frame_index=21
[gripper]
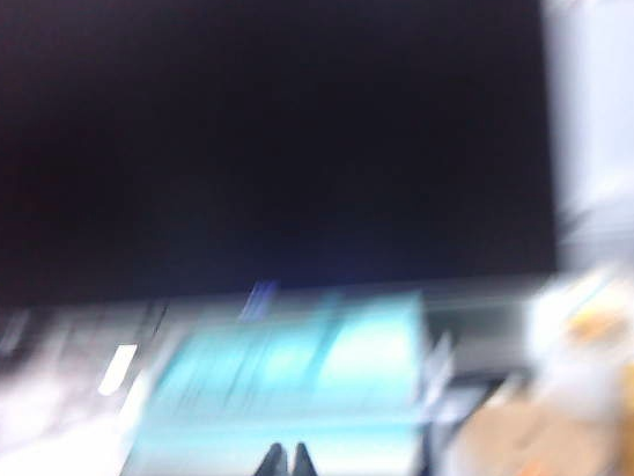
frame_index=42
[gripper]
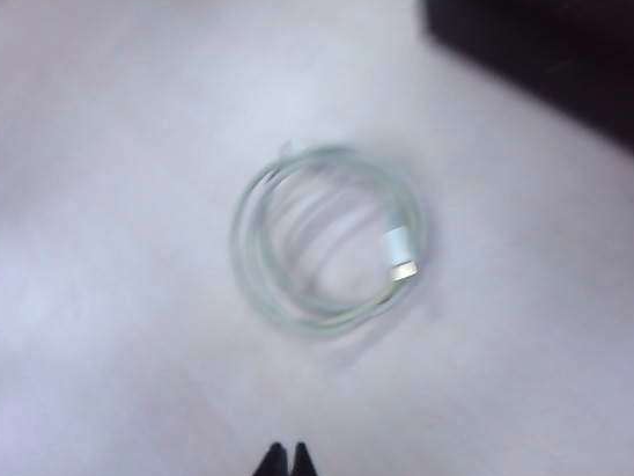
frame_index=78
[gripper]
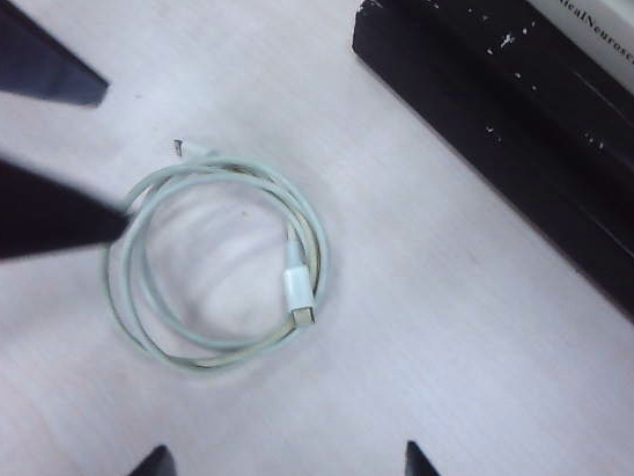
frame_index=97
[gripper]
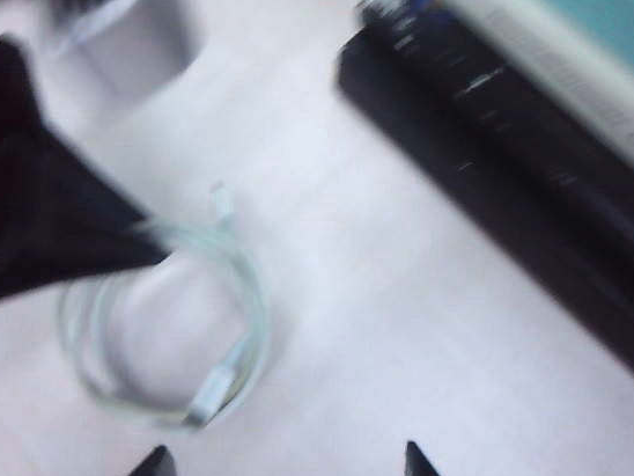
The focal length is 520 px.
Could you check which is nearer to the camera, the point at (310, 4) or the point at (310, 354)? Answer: the point at (310, 354)
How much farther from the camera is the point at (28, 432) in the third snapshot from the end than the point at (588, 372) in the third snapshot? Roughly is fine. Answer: 8cm
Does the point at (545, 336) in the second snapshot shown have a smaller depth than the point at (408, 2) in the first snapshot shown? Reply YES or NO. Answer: YES
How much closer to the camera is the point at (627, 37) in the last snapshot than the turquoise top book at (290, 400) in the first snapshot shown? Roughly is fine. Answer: 29cm
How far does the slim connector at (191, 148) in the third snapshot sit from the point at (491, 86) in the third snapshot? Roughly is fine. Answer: 13cm
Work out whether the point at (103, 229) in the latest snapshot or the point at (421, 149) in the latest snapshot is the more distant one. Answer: the point at (421, 149) in the latest snapshot
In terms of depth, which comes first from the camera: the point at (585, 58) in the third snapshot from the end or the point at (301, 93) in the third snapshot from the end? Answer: the point at (585, 58) in the third snapshot from the end
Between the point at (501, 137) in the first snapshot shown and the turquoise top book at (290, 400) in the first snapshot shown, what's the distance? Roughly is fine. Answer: 27cm
